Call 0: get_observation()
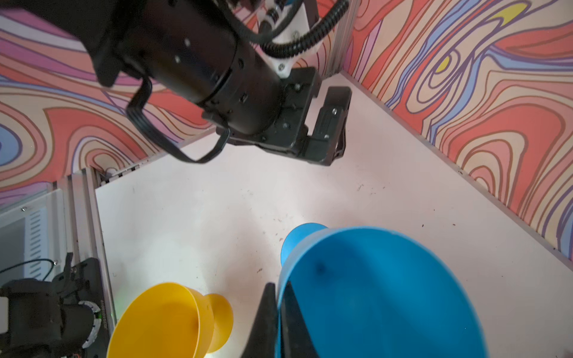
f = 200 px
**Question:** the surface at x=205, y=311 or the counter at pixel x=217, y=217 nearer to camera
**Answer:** surface at x=205, y=311

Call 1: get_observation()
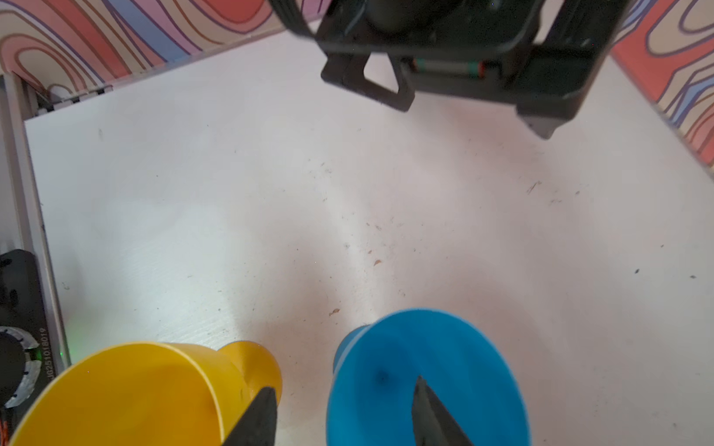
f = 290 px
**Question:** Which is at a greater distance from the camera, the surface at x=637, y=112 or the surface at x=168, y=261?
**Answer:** surface at x=637, y=112

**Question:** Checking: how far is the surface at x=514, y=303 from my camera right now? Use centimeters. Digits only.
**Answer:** 30.5

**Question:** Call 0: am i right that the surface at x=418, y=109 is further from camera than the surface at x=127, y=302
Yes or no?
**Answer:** Yes

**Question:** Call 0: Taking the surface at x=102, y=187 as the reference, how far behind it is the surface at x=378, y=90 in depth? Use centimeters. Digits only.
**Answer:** 13.0

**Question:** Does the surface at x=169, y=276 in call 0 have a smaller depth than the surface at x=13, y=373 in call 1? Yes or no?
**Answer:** No

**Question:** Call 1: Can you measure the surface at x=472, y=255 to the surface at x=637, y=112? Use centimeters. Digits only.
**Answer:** 29.7

